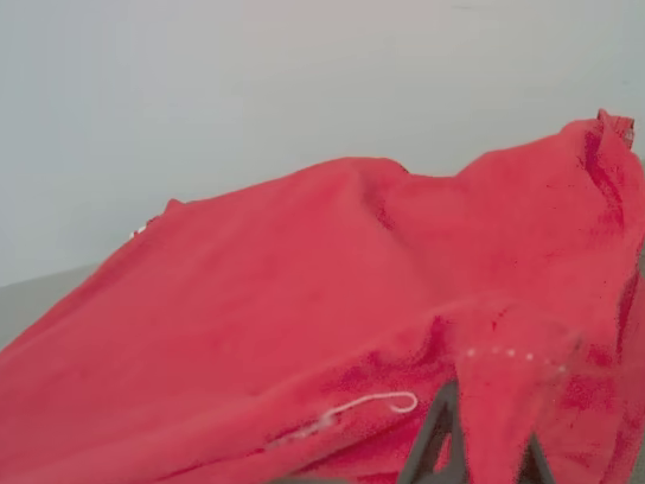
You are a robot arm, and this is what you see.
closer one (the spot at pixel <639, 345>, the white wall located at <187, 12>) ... the spot at pixel <639, 345>
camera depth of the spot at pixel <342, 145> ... 22 in
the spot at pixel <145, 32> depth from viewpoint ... 21 in
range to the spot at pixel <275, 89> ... 21 in
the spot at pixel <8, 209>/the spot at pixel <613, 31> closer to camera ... the spot at pixel <613, 31>
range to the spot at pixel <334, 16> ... 18 in
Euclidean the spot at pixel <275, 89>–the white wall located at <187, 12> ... 3 in
